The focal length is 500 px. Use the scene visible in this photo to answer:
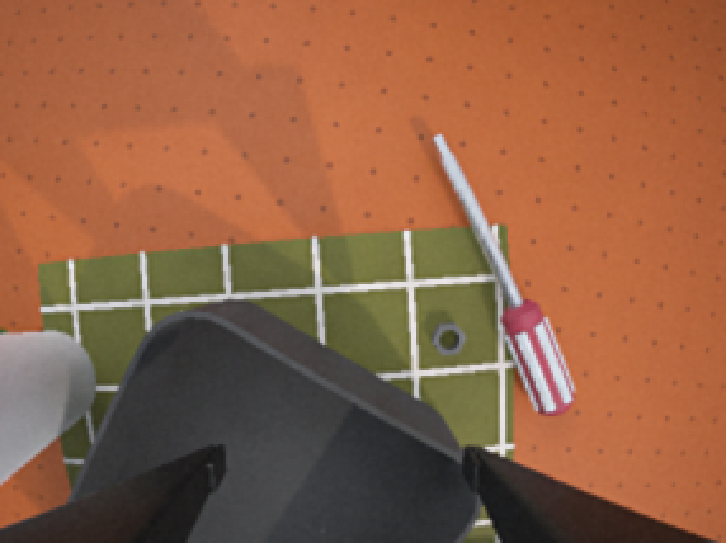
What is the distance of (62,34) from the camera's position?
0.209m

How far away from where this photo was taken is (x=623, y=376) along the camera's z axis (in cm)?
22.0

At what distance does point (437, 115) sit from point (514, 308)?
9.2 cm

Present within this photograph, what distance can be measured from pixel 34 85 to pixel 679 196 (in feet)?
1.120

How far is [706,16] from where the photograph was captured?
0.220 m

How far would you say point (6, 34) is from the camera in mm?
208

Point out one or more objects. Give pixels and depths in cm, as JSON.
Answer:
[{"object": "screwdriver", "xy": [519, 315], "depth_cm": 19.9}, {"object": "nut", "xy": [458, 341], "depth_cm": 21.2}, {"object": "bin", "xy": [293, 470], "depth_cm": 21.2}]

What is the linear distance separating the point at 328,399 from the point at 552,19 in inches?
8.44

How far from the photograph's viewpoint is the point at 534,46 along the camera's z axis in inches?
8.54

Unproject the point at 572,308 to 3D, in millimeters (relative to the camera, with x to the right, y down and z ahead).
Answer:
(98, 17, 219)

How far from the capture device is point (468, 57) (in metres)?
0.216

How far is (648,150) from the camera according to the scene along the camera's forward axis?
21.9cm

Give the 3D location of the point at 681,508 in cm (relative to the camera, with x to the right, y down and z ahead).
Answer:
(18.6, 13.4, 22.3)

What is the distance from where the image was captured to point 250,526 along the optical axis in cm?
21.2
